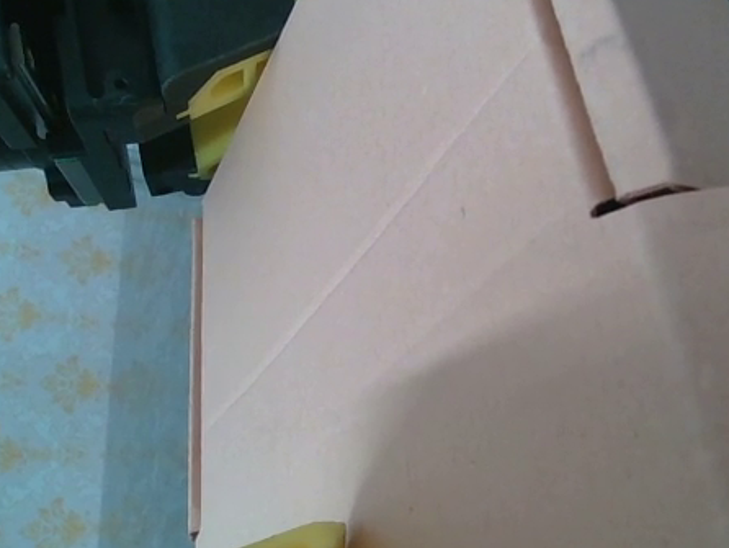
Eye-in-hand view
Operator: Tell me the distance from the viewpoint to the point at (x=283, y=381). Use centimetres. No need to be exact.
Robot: The point at (x=283, y=381) sits about 12 centimetres away.
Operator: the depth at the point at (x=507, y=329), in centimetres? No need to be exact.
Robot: Somewhere near 7 centimetres.
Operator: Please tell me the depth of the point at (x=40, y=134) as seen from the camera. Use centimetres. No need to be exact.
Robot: Roughly 16 centimetres from the viewpoint.
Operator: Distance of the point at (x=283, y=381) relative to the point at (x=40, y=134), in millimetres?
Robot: Looks like 92 millimetres.
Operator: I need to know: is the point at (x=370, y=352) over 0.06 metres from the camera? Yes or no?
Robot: Yes.
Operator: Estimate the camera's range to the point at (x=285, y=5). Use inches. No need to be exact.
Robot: Maybe 6 inches.
